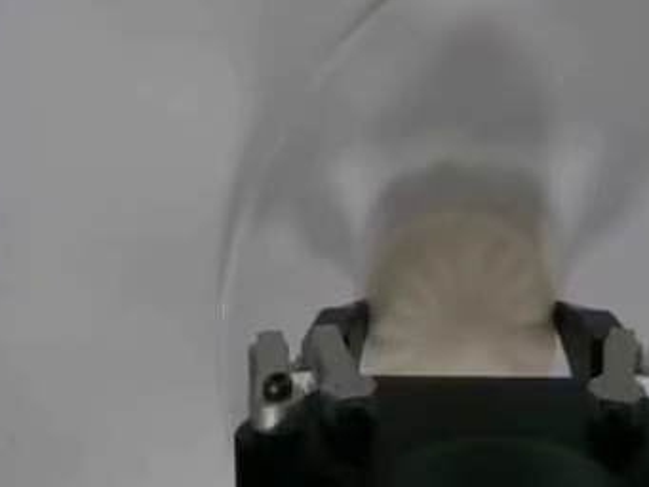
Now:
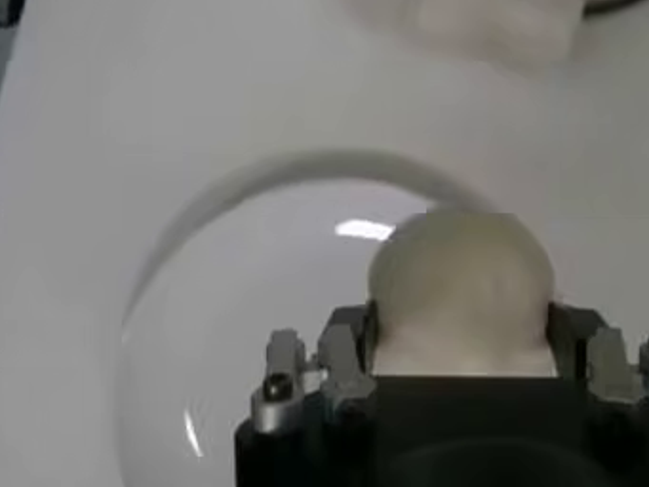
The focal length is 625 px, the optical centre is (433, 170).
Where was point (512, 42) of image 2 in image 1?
out of view
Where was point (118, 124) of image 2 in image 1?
out of view
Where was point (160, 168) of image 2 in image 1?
out of view
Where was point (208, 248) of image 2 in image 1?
[340, 115]
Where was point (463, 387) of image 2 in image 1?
on the gripper
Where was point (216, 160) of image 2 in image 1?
out of view
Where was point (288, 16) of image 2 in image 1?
out of view
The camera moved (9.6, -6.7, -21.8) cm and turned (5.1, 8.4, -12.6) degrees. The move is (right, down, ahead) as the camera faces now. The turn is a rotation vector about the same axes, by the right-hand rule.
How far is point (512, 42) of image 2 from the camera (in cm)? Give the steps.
Match in image 1: out of view, so can't triangulate
Estimated depth ≈ 31.1 cm
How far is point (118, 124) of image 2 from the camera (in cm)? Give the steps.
Match in image 1: out of view, so can't triangulate
Estimated depth ≈ 45.5 cm
